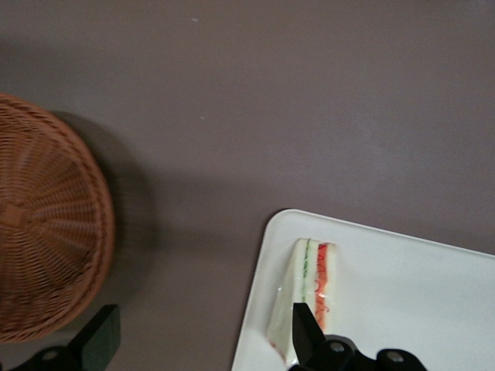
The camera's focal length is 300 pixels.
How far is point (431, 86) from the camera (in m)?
0.367
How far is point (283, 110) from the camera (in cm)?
37.6
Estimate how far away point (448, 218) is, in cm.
37.9
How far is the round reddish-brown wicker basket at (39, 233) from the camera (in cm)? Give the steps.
True size ~ 24.4 cm
Edge pixels: (57, 118), (57, 328)
Size in pixels = 328 - 118 = 210 px
Distance from the camera = focal length * true size / size in pixels = 300 * 24.4 / 210 = 34.9 cm
